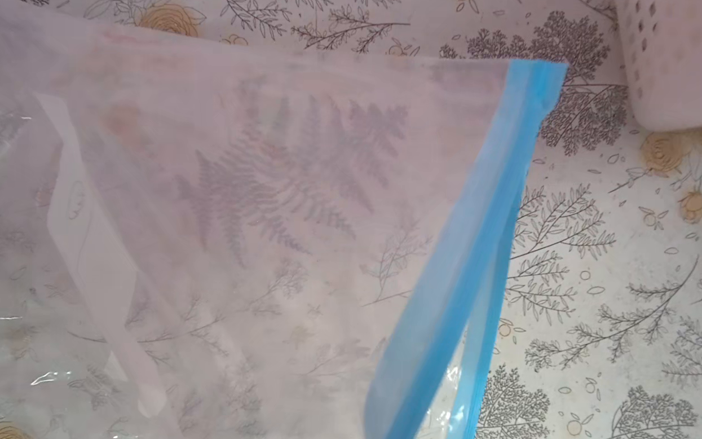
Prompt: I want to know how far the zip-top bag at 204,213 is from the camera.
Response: Roughly 254mm.

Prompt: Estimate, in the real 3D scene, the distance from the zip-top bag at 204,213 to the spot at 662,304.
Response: Roughly 303mm.

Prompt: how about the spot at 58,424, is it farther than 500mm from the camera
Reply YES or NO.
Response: NO.

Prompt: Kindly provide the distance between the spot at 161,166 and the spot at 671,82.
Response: Roughly 300mm.

